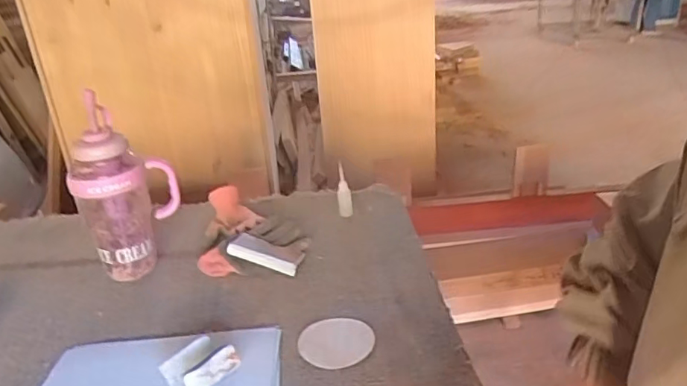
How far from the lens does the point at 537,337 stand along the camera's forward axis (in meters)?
1.86

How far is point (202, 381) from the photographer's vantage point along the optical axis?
57.6 cm

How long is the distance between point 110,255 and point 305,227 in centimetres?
32.5

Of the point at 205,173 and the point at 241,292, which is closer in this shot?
the point at 241,292

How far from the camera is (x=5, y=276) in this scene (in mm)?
869

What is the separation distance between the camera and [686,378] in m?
0.23

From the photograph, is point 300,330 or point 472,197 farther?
point 472,197

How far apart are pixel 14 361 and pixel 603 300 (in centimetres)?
70.1

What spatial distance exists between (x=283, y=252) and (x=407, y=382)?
1.089 feet

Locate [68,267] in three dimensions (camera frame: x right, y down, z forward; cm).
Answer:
(-45.7, 12.4, 88.9)

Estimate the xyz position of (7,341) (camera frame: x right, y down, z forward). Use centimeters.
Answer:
(-44.9, 19.9, 71.6)

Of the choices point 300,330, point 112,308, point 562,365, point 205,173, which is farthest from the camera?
point 205,173

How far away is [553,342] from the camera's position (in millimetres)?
1826

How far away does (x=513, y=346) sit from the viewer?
184.4 centimetres

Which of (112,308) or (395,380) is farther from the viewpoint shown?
(112,308)

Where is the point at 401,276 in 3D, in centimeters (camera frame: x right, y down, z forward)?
(9.0, 12.8, 82.0)

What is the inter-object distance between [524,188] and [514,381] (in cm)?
85.0

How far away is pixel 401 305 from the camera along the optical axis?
74.6cm

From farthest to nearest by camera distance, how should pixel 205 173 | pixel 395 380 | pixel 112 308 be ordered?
pixel 205 173 > pixel 112 308 > pixel 395 380

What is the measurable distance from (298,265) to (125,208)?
0.27 meters

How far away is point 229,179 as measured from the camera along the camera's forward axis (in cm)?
213.0

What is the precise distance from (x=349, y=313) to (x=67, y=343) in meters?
0.38

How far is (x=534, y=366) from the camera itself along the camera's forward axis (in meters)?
1.74
